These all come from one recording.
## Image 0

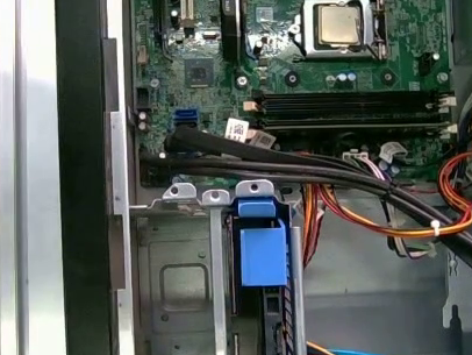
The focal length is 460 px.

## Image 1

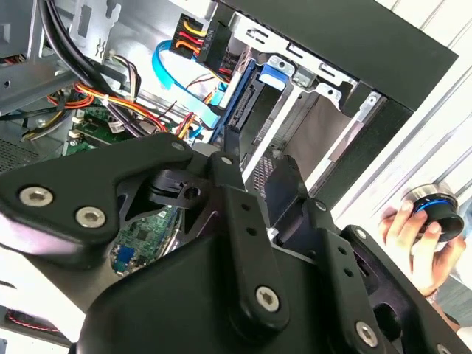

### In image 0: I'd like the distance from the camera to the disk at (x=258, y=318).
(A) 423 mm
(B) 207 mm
(B) 207 mm

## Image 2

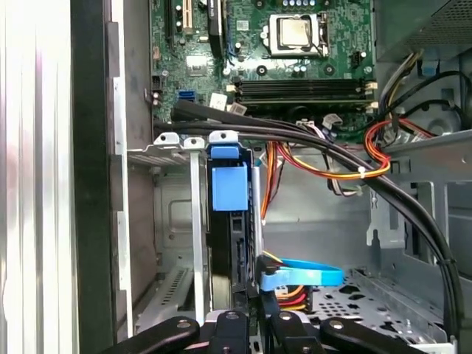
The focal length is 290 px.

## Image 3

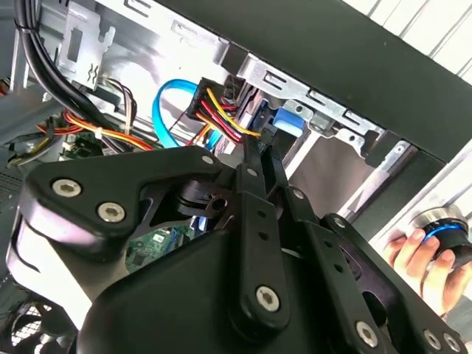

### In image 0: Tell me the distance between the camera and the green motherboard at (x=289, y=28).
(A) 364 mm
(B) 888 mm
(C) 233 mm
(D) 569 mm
(A) 364 mm

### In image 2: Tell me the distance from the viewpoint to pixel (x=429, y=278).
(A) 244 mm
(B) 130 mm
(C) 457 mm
(A) 244 mm

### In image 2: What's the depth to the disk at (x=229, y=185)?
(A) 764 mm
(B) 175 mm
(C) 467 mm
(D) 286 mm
(B) 175 mm

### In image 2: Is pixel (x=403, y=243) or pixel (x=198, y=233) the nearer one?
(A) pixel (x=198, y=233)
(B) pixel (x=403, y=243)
(A) pixel (x=198, y=233)

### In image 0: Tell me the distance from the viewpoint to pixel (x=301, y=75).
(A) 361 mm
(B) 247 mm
(A) 361 mm

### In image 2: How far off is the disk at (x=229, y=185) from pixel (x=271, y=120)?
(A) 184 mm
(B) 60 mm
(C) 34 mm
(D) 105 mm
(D) 105 mm

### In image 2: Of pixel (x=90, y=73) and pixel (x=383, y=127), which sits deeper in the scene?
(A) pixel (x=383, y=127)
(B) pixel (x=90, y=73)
(A) pixel (x=383, y=127)

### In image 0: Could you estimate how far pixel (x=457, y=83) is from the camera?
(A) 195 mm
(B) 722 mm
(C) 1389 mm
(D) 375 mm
(D) 375 mm

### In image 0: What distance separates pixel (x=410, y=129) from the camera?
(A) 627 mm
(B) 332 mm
(B) 332 mm

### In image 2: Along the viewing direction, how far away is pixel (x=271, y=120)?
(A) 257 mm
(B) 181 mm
(A) 257 mm

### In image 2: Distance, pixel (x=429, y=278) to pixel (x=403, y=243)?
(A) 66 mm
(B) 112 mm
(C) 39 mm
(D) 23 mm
(C) 39 mm

